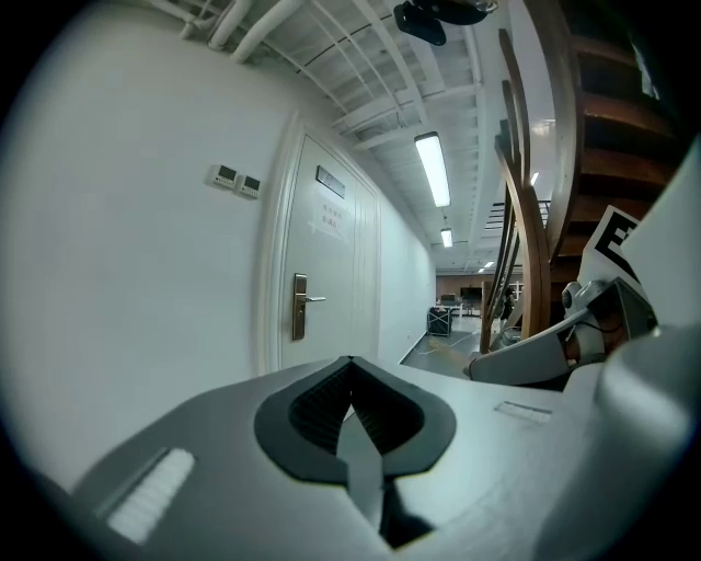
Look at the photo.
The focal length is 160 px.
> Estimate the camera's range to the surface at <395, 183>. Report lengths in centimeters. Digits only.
201.7
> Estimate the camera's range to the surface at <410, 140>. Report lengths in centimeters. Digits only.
129.5
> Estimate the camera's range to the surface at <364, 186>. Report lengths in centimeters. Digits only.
133.0
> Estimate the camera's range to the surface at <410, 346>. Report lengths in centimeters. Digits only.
246.8
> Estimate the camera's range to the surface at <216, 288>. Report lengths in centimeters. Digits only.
47.9
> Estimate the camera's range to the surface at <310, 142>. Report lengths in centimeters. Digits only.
82.2
